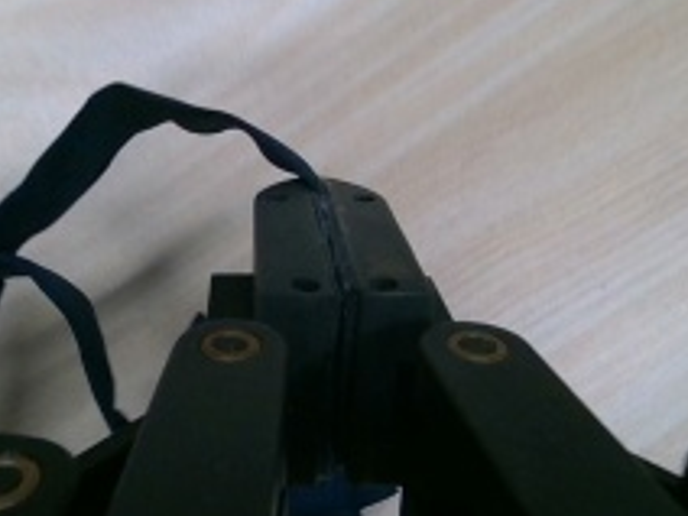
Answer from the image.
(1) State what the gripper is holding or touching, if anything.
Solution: The gripper is pinching a thin, dark blue ribbon-like strip between its fingers.
(2) What depth would a depth sensor at the camera report for the thin dark blue ribbon near <50, 193>? In m, please. A rough figure will do. Number only.
Solution: 0.14
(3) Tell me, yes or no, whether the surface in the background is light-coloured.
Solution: Yes, the background surface is light-coloured.
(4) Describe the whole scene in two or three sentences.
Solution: A black two-fingered gripper reaches into view from the bottom, above a pale surface with a streaked, wood-like grain. A thin, dark blue strip of flexible material runs from between the fingertips and loops off to the left. A soft shadow falls on the surface at the left.
(5) From this vantage point, how far off is the spot at <543, 137>? In m, please. A rough figure will do. Number only.
Solution: 0.16
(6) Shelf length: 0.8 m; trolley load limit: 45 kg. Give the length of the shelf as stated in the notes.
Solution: The shelf is 0.8 m long.
(7) distance camera the spot at <553, 66>
In m, please. A rough figure will do. Number only.
Solution: 0.17
(8) depth from camera for the spot at <128, 56>
In m, please. A rough figure will do. Number only.
Solution: 0.15
